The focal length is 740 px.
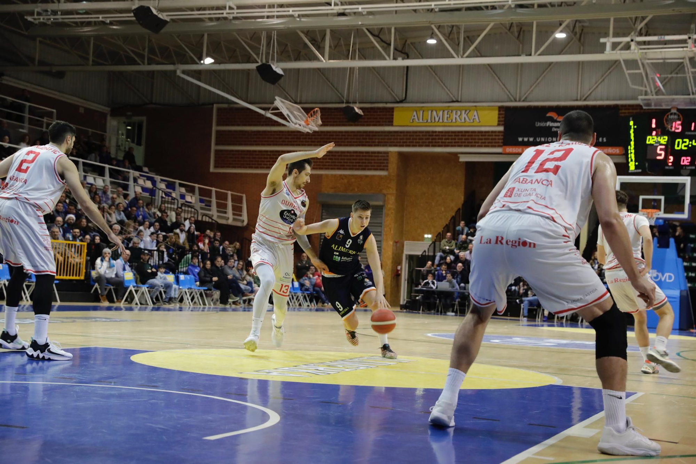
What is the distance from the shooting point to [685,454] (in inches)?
138

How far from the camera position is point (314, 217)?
1190 inches

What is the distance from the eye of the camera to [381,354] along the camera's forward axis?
24.9 ft

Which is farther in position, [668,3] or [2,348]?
[668,3]

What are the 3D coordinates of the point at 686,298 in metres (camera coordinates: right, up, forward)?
(8.32, -1.63, 18.27)

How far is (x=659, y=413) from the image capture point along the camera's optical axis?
15.6 ft

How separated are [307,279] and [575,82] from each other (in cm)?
1174

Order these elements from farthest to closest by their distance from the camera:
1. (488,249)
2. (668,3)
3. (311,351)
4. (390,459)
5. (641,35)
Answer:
(641,35), (668,3), (311,351), (488,249), (390,459)

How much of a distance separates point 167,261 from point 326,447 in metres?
16.9

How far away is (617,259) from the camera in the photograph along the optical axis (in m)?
3.57

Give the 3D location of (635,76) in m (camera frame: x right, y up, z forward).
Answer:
(9.76, 5.26, 25.19)

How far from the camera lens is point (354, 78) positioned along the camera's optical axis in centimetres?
2878

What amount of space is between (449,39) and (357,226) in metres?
20.8

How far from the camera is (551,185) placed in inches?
152

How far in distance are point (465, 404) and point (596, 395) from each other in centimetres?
128

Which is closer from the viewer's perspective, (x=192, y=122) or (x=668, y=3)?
(x=668, y=3)

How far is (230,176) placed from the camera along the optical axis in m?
30.7

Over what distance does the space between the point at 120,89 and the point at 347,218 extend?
26.7m

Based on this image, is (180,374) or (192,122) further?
(192,122)

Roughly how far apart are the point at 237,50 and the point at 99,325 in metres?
20.7

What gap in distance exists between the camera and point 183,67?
78.3ft

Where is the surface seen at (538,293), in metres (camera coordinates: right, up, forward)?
(1.00, -0.32, 3.87)

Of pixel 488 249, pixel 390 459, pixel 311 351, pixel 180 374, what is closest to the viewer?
pixel 390 459
